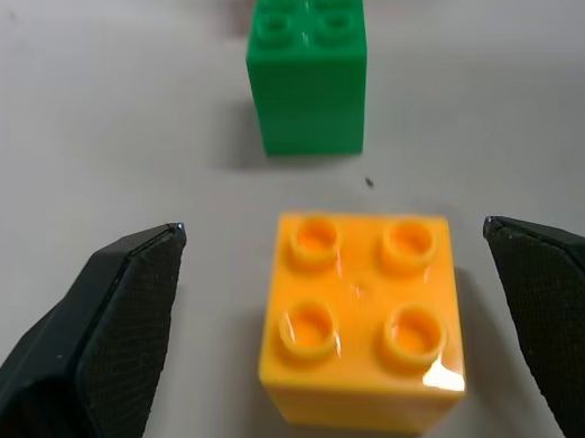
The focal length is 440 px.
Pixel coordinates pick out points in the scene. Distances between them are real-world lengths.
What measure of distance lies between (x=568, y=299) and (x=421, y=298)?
23 mm

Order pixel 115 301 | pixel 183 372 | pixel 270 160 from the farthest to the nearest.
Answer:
pixel 270 160 > pixel 183 372 > pixel 115 301

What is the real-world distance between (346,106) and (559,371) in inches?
3.00

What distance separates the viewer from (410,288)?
78 millimetres

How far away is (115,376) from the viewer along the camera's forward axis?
0.213 feet

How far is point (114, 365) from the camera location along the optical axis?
0.065 meters

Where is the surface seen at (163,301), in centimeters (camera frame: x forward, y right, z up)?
(8.5, -2.5, -1.6)

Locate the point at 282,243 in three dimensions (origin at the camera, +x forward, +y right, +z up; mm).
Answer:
(83, -2, -5)

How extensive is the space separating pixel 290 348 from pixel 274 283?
0.042ft

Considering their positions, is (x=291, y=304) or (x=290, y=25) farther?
(x=290, y=25)

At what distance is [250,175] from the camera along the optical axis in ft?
0.424

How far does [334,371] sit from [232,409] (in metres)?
0.030

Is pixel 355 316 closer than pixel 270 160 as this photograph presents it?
Yes

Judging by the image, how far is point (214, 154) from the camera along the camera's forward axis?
13.4cm

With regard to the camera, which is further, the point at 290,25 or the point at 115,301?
the point at 290,25

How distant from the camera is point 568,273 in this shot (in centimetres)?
6.9

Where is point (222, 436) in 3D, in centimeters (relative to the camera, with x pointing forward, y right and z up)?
(8.7, -1.4, -4.3)

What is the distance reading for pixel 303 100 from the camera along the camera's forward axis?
0.114 metres

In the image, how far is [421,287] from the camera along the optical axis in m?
0.078

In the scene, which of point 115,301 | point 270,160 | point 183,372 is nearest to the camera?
point 115,301

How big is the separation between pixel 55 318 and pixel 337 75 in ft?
0.266

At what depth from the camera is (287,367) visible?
0.071 meters

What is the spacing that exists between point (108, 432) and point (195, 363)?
0.032m
